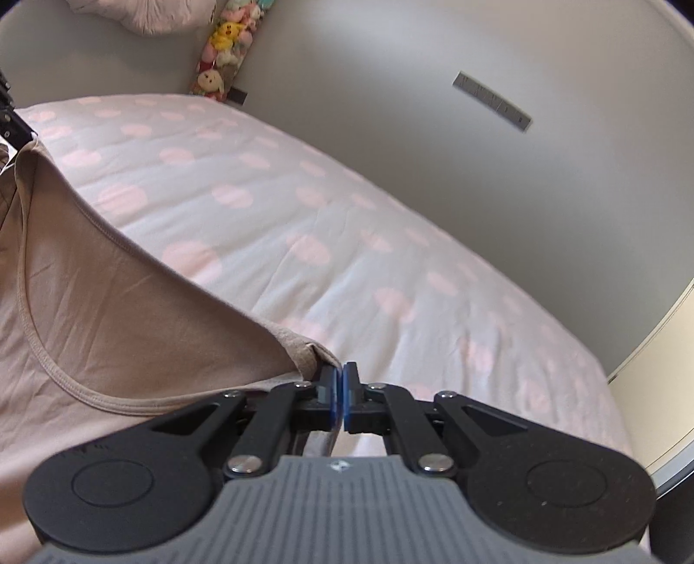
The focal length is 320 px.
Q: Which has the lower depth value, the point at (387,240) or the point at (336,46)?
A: the point at (387,240)
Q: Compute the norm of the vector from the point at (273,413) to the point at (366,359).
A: 28.0 centimetres
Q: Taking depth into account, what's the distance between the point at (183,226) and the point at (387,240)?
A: 40.0 centimetres
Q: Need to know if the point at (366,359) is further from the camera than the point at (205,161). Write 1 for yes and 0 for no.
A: 0
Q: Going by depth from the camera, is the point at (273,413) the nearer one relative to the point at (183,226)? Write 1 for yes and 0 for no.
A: 1
